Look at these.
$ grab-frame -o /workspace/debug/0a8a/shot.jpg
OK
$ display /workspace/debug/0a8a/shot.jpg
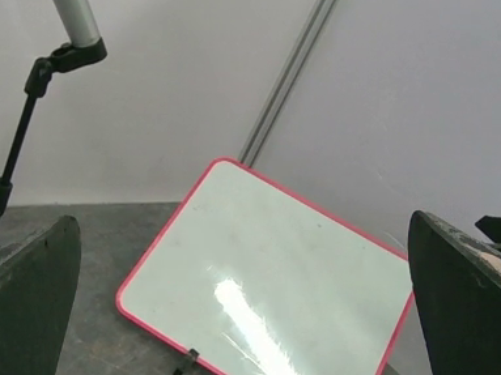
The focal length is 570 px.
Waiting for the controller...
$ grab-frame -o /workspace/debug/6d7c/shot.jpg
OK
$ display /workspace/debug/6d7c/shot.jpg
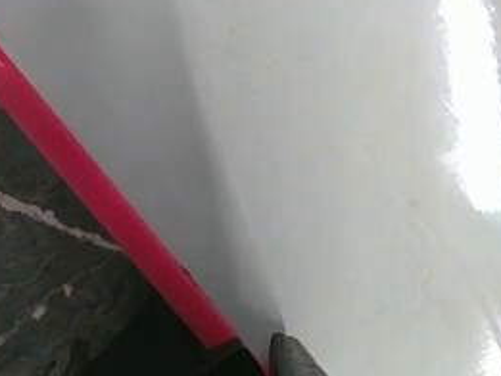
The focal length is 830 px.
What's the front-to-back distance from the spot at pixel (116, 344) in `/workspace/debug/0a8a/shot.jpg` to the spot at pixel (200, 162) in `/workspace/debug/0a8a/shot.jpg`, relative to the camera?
0.423 m
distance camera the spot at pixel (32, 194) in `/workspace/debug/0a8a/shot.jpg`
0.910 m
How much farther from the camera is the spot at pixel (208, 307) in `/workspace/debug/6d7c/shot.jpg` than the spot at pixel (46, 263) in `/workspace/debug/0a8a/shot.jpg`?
0.034 m
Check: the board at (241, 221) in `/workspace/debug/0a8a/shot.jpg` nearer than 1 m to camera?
yes
